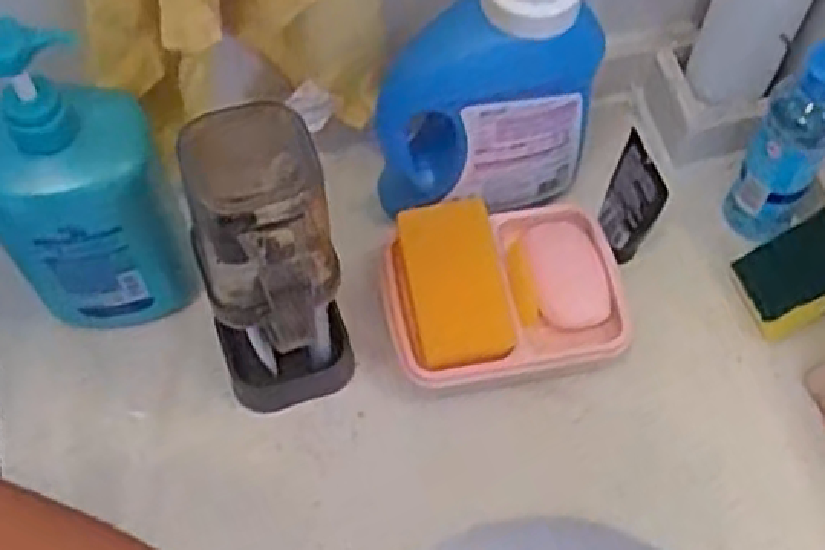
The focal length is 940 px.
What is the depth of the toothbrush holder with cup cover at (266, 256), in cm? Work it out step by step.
Edge pixels: (240, 103), (294, 405)
Real span ≈ 17.2 cm
Span in pixels = √((294 - 240)² + (405 - 103)²) = 307 px
Distance = focal length · real span / span in pixels = 940 · 17.2 / 307 = 52.7 cm
